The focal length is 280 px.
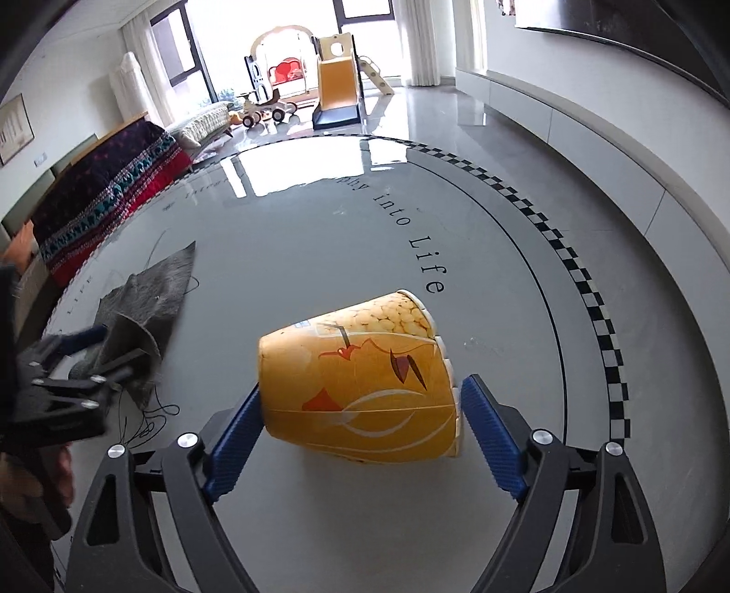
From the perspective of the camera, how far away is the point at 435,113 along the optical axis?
174.2 cm

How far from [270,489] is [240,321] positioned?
11.8cm

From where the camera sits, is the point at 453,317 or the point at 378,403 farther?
the point at 453,317

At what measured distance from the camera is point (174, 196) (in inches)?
15.12

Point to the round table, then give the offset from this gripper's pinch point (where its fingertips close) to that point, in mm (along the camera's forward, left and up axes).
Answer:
(502, 283), offset (50, -93, 55)

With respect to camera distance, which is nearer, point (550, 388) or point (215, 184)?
point (550, 388)

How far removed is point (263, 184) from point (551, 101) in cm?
127.3

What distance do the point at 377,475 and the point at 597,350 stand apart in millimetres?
157

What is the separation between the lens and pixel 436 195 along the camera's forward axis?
9.90 inches

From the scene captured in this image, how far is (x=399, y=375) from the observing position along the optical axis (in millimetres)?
99

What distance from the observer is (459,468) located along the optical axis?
11.7 centimetres

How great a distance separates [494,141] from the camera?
1328 mm

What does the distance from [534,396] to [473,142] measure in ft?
5.431

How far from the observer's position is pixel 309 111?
7.338 feet

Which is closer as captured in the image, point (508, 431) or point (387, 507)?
point (508, 431)

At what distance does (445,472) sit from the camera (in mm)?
117

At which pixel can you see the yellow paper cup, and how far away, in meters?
[361, 388], 0.098 meters

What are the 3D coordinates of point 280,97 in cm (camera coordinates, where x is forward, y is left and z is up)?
(218.7, 89.9, 218.8)

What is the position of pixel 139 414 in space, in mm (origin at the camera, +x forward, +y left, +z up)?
(150, 174, -81)
